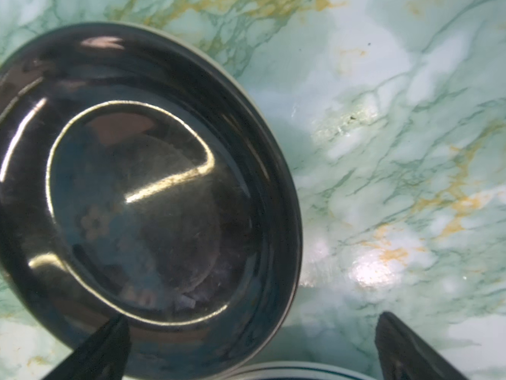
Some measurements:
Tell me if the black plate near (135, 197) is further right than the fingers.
no
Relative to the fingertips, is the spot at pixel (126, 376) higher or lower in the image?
lower
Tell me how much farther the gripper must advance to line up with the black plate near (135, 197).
3.9 cm
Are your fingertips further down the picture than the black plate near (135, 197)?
yes
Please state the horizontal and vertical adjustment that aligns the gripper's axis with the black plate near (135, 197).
left 5.1 cm; up 3.0 cm
